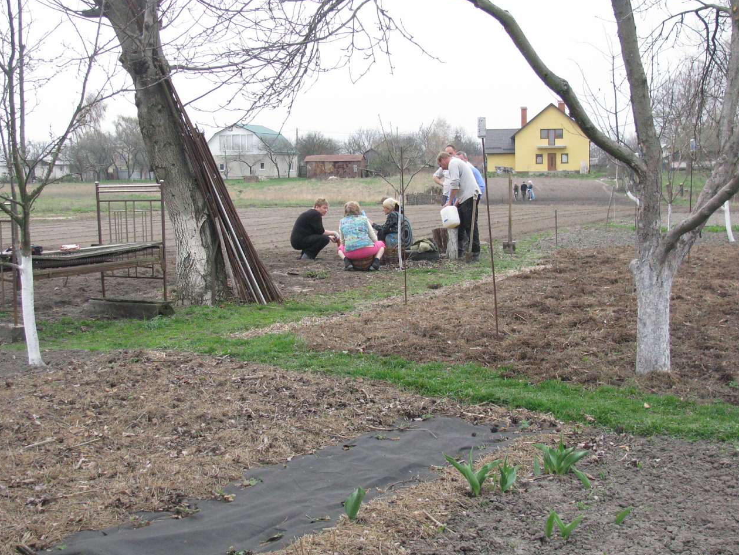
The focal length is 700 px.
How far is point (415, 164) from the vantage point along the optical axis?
15845mm

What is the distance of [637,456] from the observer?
414cm

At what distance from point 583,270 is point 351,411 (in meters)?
7.19

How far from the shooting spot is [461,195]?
1279 cm

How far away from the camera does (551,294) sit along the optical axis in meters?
8.91

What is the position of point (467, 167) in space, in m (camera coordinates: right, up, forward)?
(1.75, 1.98, 12.64)

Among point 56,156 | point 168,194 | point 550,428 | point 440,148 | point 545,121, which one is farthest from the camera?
point 545,121

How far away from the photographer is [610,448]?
429 centimetres

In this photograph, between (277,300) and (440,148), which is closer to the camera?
(277,300)

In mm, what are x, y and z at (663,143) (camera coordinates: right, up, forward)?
(6067, 2758, 14499)

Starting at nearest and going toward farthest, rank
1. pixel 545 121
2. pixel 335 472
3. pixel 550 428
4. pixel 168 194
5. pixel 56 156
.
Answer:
pixel 335 472 → pixel 550 428 → pixel 56 156 → pixel 168 194 → pixel 545 121

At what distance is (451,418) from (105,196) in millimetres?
35944

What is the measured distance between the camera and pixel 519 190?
149 feet

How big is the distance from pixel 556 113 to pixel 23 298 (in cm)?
6494

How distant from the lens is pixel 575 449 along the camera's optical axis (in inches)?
165

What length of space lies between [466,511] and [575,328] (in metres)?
4.07

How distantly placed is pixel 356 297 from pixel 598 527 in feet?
21.6

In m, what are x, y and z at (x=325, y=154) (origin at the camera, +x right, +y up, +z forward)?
(-4.41, 12.45, 71.19)

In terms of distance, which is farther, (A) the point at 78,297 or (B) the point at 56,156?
(A) the point at 78,297

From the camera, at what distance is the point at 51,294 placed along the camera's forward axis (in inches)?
406

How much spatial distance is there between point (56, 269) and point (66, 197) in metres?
39.4

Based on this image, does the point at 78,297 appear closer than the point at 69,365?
No

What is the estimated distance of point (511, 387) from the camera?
18.1ft
